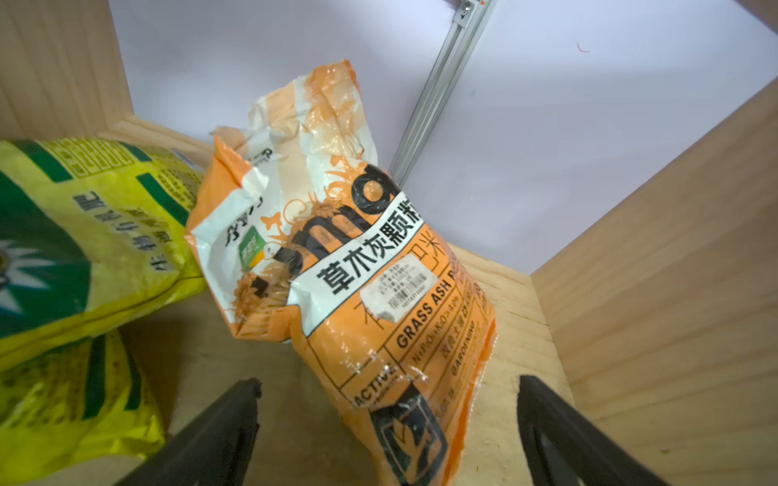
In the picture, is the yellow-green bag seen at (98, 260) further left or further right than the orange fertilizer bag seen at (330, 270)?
Left.
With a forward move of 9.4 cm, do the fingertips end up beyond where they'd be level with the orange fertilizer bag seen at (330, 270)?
Yes.
